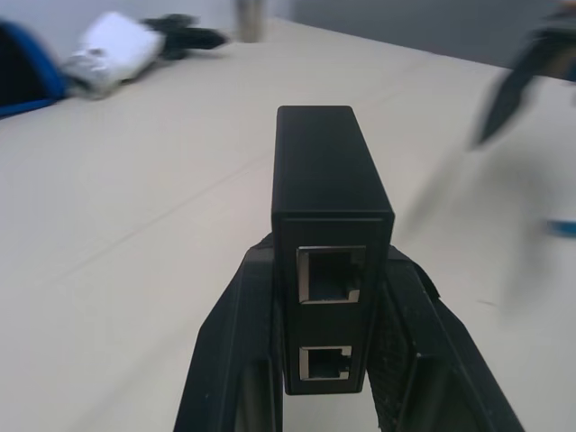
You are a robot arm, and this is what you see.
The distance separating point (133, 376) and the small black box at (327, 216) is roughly 167 millimeters.
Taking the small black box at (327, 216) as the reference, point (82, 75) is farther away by 366 millimeters.
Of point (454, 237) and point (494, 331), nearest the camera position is point (494, 331).
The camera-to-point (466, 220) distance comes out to 276 millimeters.
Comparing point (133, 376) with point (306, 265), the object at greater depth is point (133, 376).
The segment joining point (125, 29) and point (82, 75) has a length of 93 millimeters.
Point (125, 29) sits 467 millimeters from the camera.
